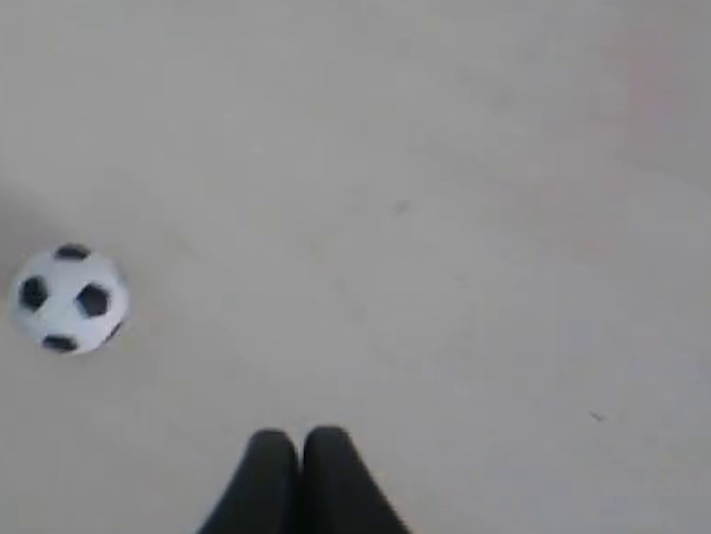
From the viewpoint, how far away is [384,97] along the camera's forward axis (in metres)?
0.306

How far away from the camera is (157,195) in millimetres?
302

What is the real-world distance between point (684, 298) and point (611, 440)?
0.050m

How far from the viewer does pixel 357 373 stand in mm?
288

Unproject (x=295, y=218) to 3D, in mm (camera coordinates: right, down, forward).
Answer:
(-20, -16, 299)

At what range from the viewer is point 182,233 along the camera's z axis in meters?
0.299

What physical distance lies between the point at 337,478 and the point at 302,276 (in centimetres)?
19.6

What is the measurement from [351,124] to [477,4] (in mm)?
60

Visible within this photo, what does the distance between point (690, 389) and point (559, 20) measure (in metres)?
0.128

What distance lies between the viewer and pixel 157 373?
0.291 metres

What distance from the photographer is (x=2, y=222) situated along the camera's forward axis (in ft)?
0.993

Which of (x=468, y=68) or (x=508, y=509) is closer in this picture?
(x=508, y=509)

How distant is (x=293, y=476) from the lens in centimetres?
10.1

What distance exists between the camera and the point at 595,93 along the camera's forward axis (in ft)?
0.995

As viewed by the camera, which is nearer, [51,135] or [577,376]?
[577,376]

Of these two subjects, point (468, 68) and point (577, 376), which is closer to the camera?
point (577, 376)

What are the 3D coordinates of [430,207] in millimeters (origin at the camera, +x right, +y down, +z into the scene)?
(25, -20, 298)

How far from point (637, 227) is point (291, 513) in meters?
0.226

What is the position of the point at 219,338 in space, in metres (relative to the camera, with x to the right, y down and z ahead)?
(-0.045, 0.024, 0.292)

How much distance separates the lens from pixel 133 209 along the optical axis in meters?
0.302

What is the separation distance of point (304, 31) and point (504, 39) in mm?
69
